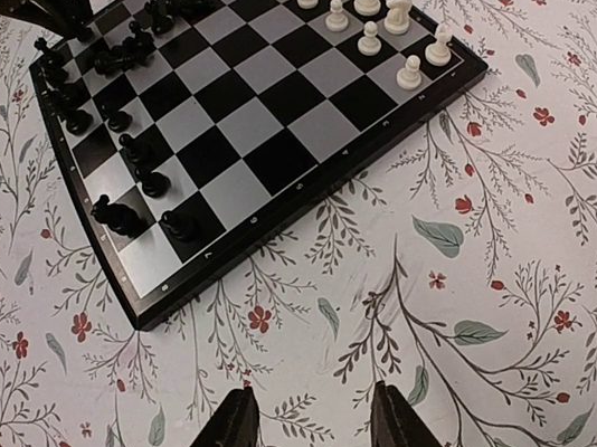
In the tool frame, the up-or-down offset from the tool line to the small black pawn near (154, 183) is 1 centimetre up.
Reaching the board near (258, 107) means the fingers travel 3 centimetres left, 5 centimetres up and 18 centimetres forward.
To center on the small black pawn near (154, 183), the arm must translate left.
